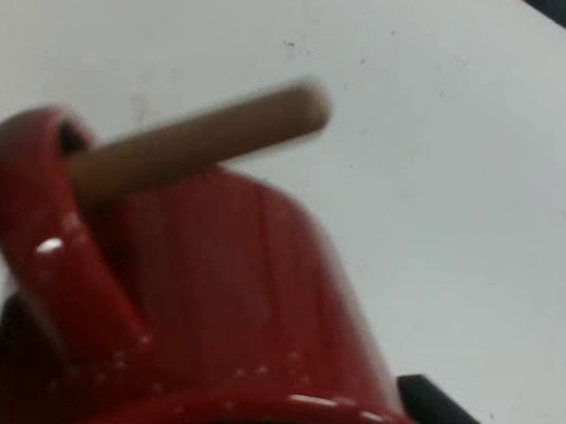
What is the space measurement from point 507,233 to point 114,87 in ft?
0.789

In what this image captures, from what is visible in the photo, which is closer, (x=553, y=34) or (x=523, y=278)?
(x=523, y=278)

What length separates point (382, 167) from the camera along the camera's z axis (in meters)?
0.524

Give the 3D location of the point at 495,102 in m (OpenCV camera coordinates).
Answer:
(0.133, -0.068, 0.569)

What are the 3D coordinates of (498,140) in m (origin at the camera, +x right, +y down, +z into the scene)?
(0.131, -0.043, 0.554)

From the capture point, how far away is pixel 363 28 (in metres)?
0.573

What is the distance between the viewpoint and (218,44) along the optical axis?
21.29 inches

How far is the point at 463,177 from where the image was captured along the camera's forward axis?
53.4 centimetres

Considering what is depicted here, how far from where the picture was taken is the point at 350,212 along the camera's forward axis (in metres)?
0.504

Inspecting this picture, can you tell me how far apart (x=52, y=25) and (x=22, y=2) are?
22 mm

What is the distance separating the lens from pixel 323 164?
0.516m

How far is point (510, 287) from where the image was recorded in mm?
503

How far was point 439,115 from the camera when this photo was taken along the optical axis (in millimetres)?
553

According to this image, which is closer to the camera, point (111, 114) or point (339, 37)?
point (111, 114)

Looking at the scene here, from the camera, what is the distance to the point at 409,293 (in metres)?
0.487

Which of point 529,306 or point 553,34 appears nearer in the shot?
point 529,306

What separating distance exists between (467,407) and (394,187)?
133 mm

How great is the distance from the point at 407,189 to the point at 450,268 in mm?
54

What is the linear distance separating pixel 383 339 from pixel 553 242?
127 mm

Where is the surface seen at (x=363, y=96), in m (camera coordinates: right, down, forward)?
(0.048, -0.070, 0.547)
